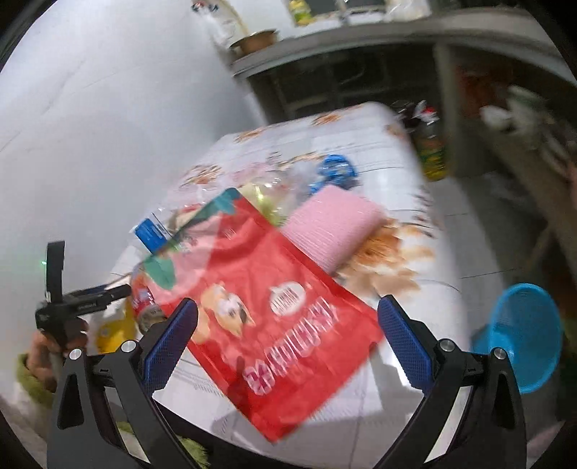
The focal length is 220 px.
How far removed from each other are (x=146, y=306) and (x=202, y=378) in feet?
0.296

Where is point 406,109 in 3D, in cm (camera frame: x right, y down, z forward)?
(62.1, -66.8, 87.9)

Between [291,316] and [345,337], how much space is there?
0.157 feet

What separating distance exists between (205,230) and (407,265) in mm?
194

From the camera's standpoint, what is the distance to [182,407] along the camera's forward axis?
0.154m

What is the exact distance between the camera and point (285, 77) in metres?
1.220

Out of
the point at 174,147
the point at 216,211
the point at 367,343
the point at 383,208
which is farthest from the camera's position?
the point at 174,147

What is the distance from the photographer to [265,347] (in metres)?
0.163

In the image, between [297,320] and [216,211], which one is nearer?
[297,320]

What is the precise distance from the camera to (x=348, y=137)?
412mm

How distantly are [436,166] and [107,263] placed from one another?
125.3 centimetres

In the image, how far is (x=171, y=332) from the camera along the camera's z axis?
7.9 centimetres

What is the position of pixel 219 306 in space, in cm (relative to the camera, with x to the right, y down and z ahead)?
(-5.8, 5.9, 18.1)

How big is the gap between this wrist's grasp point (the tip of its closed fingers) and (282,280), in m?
0.062

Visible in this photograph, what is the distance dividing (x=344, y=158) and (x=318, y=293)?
193 mm

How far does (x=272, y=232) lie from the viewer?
214 millimetres

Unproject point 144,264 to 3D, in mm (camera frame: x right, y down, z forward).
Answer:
(-144, 27, 192)

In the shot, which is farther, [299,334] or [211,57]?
[211,57]

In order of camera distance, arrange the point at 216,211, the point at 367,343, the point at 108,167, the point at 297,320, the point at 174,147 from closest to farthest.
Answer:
the point at 367,343
the point at 297,320
the point at 216,211
the point at 108,167
the point at 174,147

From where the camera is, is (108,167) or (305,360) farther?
(108,167)

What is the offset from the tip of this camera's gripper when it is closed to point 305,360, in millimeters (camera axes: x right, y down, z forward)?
(14, 57, 23)

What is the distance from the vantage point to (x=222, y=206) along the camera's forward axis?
8.28 inches

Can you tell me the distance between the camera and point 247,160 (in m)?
0.509

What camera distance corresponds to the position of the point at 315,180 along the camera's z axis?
0.282m

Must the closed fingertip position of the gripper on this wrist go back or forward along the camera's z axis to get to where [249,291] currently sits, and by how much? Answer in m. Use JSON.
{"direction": "forward", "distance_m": 0.059}

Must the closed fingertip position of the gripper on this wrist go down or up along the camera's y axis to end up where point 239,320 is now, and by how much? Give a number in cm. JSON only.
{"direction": "down", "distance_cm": 3.3}

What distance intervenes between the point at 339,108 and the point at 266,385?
1477 millimetres
